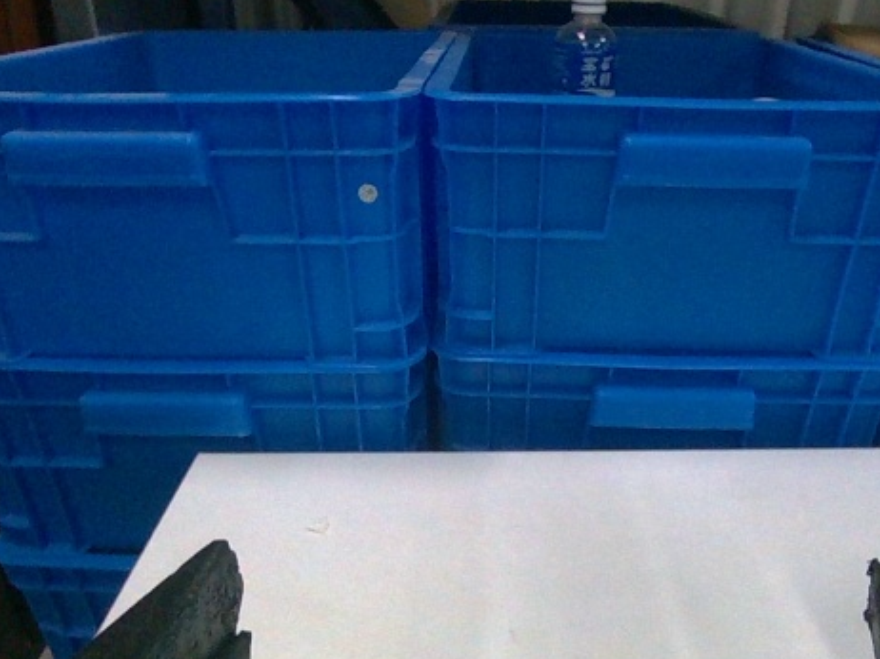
Tell me the sideways offset of the large deep-blue plastic crate located at [743, 206] relative to the end effector. I need it in cm. Number only. Positive means right. Answer: 13.6
Measure how far the blue box located at [553, 399] is from the gripper's fingertips. I need it in cm. Number only. Answer: 41.5
Going 52 cm along the direction the fingers point: short of the large deep-blue plastic crate located at [743, 206] still? Reply YES or NO. Answer: NO
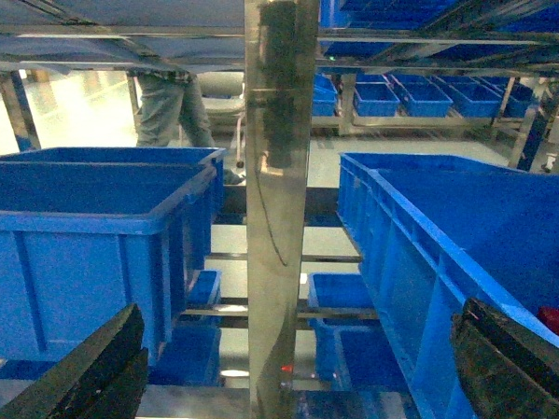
Tell me the sideways offset of the blue box located at [429, 242] relative to the end effector. I need it in cm. Number only. Use signs: + is right. Answer: 13.8
Measure how far the large deep-blue plastic crate located at [68, 243] is from the gripper's fingertips. I need it in cm. Number only. Answer: 33.2
Going 10 cm along the direction the fingers point: short of the blue box located at [429, 242] still? Reply YES or NO. Answer: YES
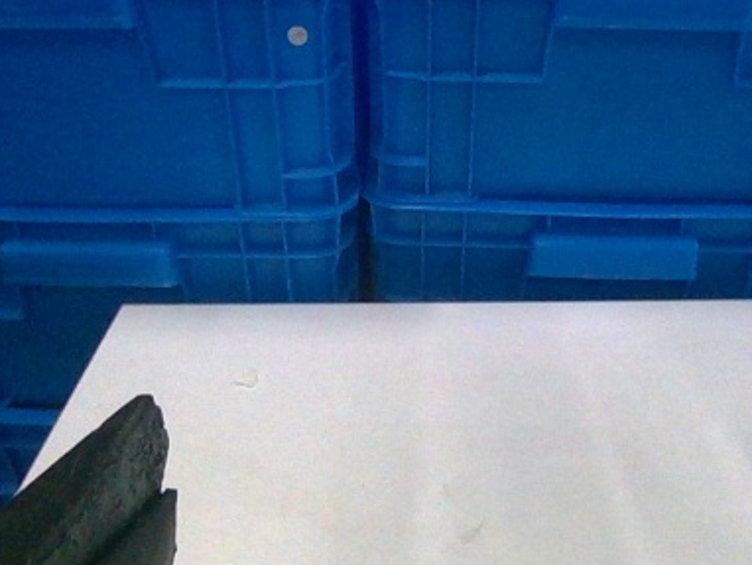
Tell me the sideways offset of the large deep-blue plastic crate located at [691, 46] relative to the end effector. I need it in cm. Number only. Positive means right. Answer: 13.9
Measure how far the blue box located at [438, 252] is from the gripper's fingertips. I need it in cm. Number only. Answer: 41.8
Going 80 cm along the direction the fingers point: short of the large deep-blue plastic crate located at [691, 46] still? Reply YES or NO. Answer: NO
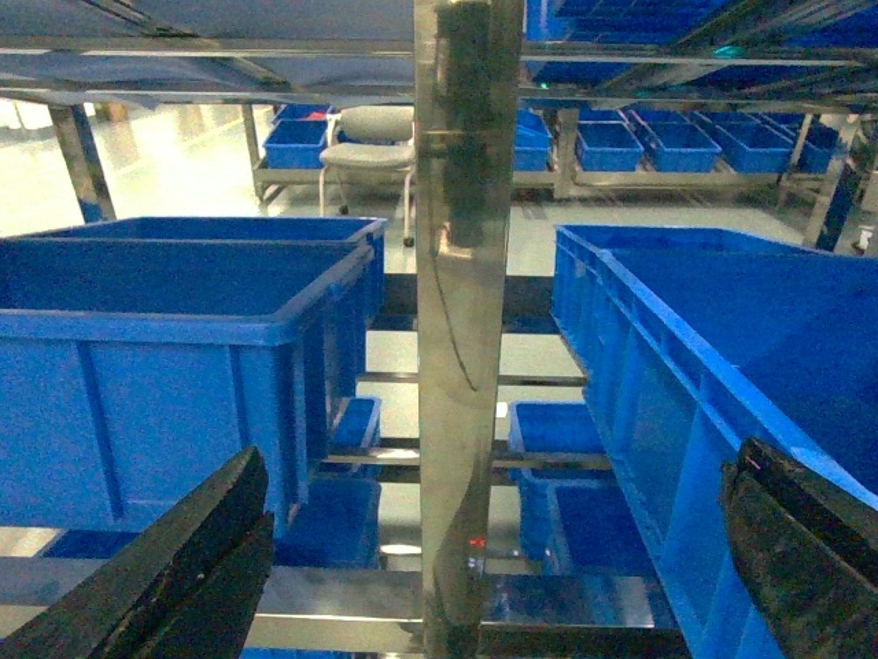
Tell me the sideways offset of the large deep-blue plastic crate located at [154, 356] relative to the end effector. I need it in cm. Number only. Positive means right. Answer: -20.4
Going 50 cm along the direction the fingers point: short of the large deep-blue plastic crate located at [154, 356] still? Reply YES or NO. Answer: NO
